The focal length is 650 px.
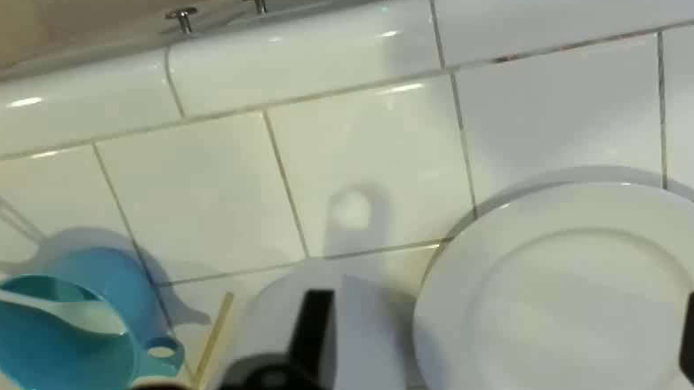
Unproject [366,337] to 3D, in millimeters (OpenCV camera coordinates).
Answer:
(11, 82, 371)

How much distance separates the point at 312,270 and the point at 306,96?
111 mm

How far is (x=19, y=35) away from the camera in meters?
1.344

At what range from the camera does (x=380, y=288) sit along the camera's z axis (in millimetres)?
425

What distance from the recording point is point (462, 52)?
0.357 metres

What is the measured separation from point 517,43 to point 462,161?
0.073 meters

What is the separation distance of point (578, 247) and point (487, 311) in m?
0.071

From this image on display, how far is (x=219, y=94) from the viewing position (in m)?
0.387

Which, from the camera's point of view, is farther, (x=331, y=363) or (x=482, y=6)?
(x=482, y=6)

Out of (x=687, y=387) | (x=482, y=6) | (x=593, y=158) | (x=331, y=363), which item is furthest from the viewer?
(x=687, y=387)

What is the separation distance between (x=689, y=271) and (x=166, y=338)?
32.4cm

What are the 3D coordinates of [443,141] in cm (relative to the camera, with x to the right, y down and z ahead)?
(5.7, -3.1, 38.0)

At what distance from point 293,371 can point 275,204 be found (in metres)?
0.299

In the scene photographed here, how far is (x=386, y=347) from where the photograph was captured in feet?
1.268

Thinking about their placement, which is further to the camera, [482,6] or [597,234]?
[597,234]

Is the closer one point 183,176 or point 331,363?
point 331,363

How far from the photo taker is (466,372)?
0.424 metres

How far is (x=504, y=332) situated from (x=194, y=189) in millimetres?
218

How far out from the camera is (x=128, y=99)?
15.61 inches

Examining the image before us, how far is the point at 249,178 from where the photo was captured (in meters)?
0.407

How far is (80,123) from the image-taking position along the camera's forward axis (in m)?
0.407

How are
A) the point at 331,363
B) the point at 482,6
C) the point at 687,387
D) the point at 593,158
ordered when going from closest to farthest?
the point at 331,363 → the point at 482,6 → the point at 593,158 → the point at 687,387

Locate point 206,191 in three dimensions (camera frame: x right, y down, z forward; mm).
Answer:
(-87, -2, 414)
